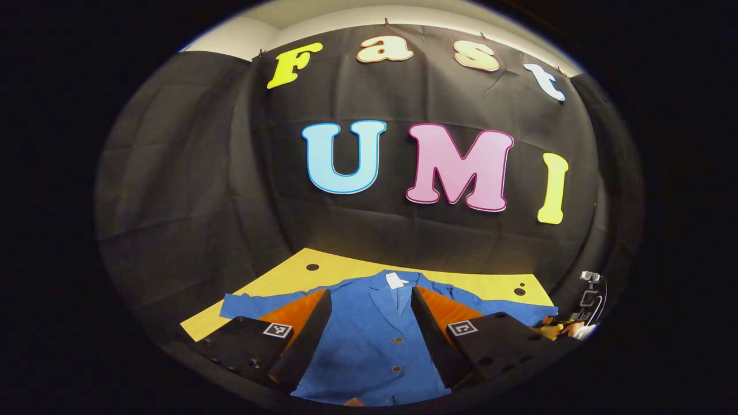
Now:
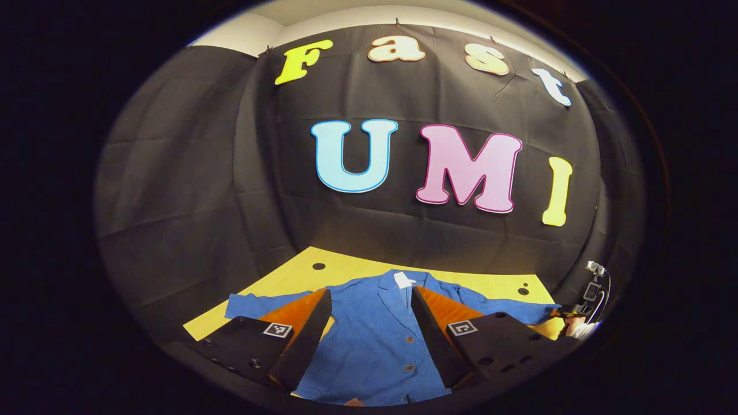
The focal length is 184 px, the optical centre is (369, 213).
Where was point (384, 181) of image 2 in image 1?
[374, 181]
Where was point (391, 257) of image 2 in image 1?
[383, 257]
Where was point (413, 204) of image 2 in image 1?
[404, 204]
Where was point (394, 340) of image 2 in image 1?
[383, 341]
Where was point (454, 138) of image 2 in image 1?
[443, 137]
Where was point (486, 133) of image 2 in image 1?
[476, 130]
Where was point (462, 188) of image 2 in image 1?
[453, 186]
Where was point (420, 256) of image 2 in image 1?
[412, 257]
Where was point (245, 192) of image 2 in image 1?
[240, 194]
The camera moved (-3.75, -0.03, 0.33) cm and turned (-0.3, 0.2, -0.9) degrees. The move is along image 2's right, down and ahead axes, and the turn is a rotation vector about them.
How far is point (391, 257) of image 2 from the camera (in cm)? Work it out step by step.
In image 1: (383, 257)
Lens distortion: too large to triangulate
Depth by eye ≈ 78.0 cm
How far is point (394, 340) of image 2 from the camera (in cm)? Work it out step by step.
In image 1: (383, 341)
Lens distortion: too large to triangulate
Depth by eye ≈ 37.1 cm
